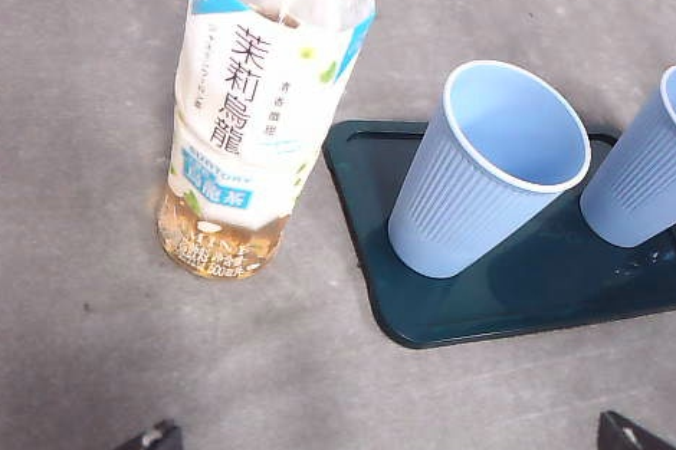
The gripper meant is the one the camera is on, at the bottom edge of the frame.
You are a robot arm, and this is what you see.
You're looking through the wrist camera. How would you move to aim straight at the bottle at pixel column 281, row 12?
That's 4cm left and 8cm up.

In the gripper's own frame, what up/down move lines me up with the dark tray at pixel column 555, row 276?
Go 8cm down.

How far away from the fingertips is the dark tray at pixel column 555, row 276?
The dark tray is 33cm away.

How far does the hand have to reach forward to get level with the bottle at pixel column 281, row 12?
The bottle at pixel column 281, row 12 is 13cm ahead.

